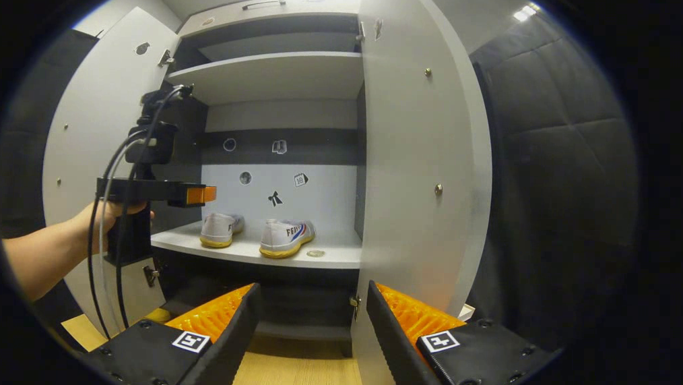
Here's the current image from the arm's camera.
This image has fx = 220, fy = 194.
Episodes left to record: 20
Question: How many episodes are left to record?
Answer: There are 20 episodes left to record.

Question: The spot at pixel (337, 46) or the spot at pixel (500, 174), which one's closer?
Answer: the spot at pixel (337, 46)

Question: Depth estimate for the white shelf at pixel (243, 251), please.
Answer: 35.8 cm

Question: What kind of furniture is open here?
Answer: A white cabinet with shelves

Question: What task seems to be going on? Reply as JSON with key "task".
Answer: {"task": "handling shoes in a cabinet"}

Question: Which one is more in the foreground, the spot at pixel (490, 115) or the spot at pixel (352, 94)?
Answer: the spot at pixel (352, 94)

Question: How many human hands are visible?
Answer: One human hand is visible.

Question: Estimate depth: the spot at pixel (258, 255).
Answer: 35.1 cm

